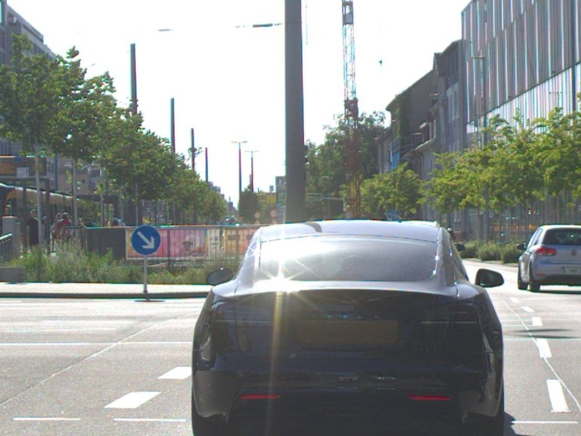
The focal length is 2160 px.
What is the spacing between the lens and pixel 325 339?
41.4 ft

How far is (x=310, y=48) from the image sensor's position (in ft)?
159

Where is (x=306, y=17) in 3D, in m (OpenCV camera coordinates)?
(0.36, -4.44, 48.27)

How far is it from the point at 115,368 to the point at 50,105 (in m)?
34.2

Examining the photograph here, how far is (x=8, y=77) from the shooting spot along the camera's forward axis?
54.1 m

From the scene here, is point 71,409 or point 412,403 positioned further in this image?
point 71,409

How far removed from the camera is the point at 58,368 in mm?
20838

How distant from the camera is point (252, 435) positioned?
12.8 m

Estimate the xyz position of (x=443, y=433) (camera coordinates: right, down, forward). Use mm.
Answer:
(892, 1247, 12590)

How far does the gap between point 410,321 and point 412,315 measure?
6 centimetres

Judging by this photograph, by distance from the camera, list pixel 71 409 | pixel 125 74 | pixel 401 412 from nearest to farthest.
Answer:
pixel 401 412, pixel 71 409, pixel 125 74

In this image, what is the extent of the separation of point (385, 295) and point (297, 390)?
753 millimetres

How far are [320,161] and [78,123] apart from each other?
29.5 feet

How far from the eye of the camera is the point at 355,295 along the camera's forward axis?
1263 cm

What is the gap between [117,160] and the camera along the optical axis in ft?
244

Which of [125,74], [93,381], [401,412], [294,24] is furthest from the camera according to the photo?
[125,74]

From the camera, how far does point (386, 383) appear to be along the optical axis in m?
12.7

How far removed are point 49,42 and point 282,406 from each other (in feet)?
140

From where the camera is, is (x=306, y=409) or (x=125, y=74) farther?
(x=125, y=74)

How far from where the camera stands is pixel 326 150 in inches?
1905

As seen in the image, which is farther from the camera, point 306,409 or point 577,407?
point 577,407

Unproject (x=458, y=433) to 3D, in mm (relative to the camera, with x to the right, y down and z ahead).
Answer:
(974, 1244, 12550)

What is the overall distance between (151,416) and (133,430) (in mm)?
1081
